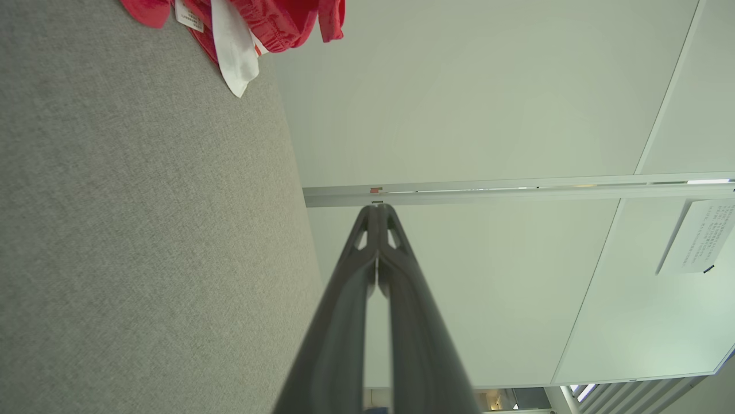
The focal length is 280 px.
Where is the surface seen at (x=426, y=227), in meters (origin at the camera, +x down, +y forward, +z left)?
(0.090, 0.864, -0.182)

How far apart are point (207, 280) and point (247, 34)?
8.01 inches

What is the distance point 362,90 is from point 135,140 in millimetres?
605

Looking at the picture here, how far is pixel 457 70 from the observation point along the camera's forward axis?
66.4 cm

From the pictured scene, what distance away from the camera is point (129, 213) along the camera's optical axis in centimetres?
15.9

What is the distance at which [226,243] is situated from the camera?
245mm

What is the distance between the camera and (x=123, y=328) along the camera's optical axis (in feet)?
0.511

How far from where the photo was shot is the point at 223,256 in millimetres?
240

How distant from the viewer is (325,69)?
687 mm

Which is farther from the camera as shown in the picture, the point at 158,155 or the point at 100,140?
the point at 158,155

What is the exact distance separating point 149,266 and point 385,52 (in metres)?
0.648

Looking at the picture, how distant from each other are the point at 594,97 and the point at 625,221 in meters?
0.395

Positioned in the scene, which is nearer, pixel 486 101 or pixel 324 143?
pixel 486 101

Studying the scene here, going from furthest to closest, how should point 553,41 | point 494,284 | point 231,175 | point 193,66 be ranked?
point 494,284
point 553,41
point 231,175
point 193,66

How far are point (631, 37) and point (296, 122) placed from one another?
0.801 m

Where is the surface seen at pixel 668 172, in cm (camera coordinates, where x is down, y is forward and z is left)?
(-7.0, 70.0, -78.7)

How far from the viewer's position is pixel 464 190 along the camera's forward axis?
79.9 cm

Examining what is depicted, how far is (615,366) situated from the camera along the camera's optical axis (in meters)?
1.062

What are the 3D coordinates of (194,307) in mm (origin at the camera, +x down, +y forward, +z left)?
(82, 208, 131)

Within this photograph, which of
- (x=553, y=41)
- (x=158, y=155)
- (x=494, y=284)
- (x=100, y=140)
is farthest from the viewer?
(x=494, y=284)

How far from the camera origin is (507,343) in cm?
104.7

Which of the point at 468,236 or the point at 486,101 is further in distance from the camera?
the point at 468,236

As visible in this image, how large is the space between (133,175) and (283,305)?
0.251m
